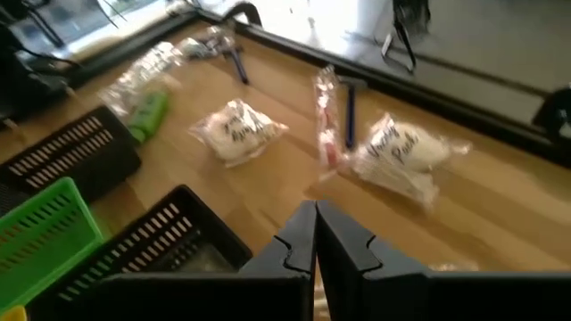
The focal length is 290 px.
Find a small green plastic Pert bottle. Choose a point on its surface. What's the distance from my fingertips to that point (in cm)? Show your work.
Where the fingertips would meet: at (319, 209), depth ≈ 10.9 cm
Small green plastic Pert bottle: at (145, 120), depth ≈ 41.1 cm
Ahead = object depth - fingertip depth = 41.1 - 10.9 = 30.2 cm
Right of the fingertips ≈ -21.9 cm
Down from the fingertips ≈ -7.5 cm
Straight-line distance = √(ahead² + right² + down²) = √(30.2² + (-21.9)² + (-7.5)²) = 38.1 cm
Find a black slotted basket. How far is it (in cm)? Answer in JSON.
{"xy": [80, 152], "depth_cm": 40.1}
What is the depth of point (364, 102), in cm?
38.0
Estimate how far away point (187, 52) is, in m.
0.534
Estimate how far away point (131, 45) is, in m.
0.603
